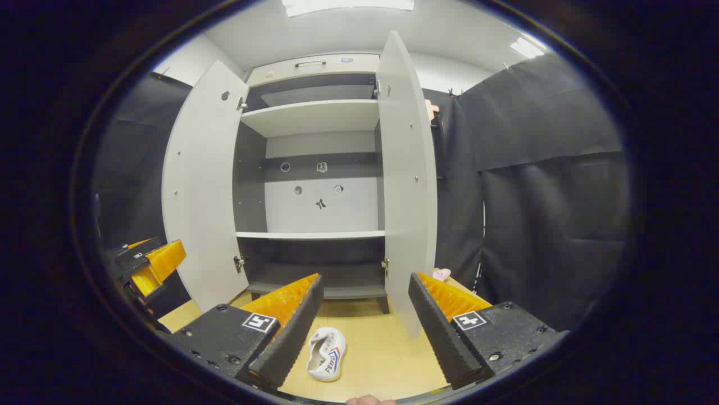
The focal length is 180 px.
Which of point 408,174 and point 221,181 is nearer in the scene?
point 408,174

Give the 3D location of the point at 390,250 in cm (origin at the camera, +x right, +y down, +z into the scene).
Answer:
(6.4, 10.4, 36.6)

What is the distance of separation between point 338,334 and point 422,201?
41.5cm

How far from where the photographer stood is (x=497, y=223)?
745 mm

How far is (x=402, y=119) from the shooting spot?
252 millimetres

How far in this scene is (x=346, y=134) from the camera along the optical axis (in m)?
0.63

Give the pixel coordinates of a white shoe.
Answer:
(327, 353)

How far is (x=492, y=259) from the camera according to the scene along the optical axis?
777 millimetres

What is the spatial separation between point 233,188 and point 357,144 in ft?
1.52

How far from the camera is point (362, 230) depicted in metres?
0.67

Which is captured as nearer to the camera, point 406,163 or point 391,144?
point 406,163

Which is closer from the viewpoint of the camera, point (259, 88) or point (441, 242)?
point (259, 88)

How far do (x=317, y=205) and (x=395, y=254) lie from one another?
0.40 m

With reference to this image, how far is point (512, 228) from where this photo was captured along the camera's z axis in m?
0.65

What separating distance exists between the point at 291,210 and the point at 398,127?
50.9 centimetres

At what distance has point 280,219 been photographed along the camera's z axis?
62.8 centimetres

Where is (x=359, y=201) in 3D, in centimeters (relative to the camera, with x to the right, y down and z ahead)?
(-0.2, -2.5, 65.9)

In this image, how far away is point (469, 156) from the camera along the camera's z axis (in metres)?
0.84
